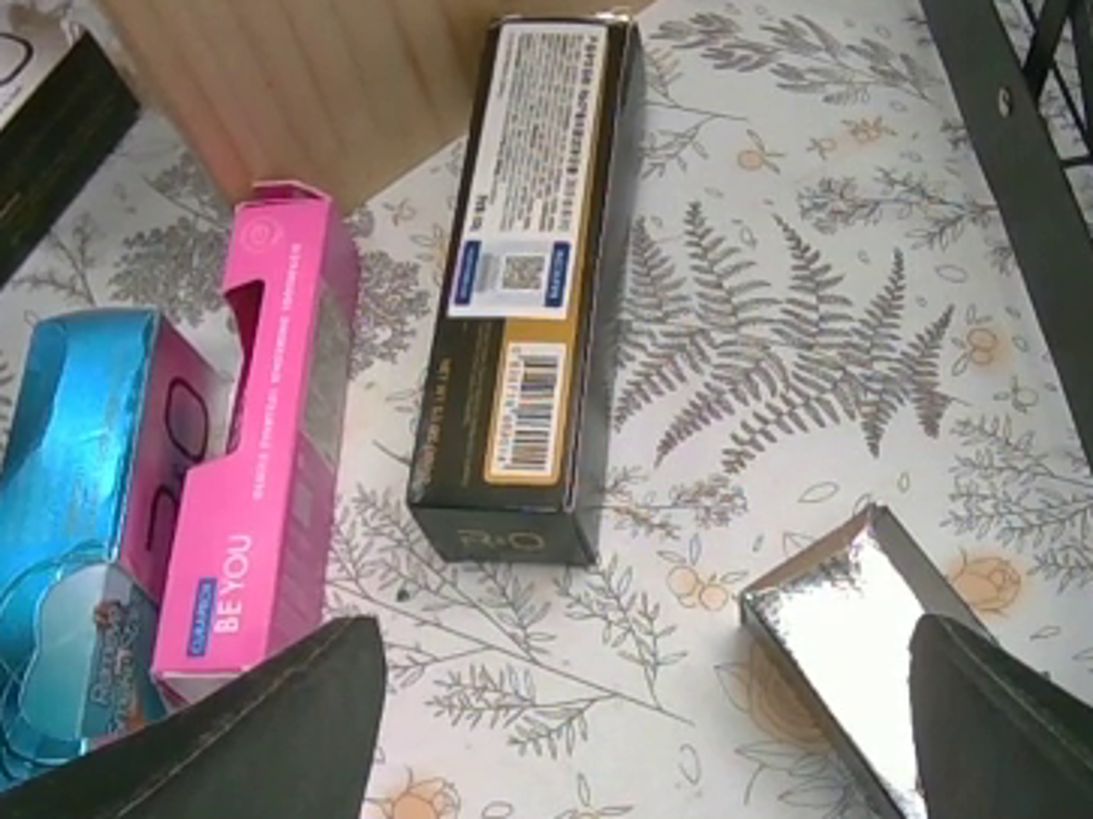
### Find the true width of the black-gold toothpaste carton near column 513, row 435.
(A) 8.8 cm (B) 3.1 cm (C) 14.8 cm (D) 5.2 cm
(D) 5.2 cm

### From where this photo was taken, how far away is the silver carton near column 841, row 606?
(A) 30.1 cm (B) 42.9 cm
(A) 30.1 cm

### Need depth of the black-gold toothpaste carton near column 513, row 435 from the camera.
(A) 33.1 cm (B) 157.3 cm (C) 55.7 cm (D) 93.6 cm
(A) 33.1 cm

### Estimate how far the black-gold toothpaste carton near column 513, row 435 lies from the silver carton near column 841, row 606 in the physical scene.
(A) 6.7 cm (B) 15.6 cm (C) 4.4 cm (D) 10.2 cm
(D) 10.2 cm

